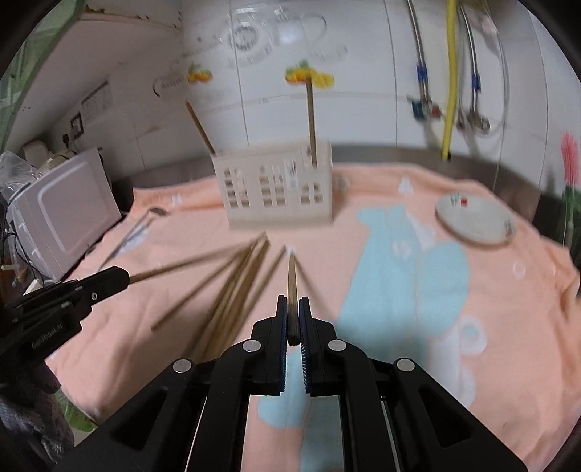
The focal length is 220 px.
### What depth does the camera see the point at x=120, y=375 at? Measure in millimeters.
175 mm

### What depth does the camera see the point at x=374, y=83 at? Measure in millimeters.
346 mm

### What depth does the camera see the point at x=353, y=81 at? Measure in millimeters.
352 mm

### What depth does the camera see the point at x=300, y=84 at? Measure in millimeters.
373 mm

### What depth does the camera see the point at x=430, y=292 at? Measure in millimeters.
239 mm

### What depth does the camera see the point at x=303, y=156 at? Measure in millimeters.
315 mm

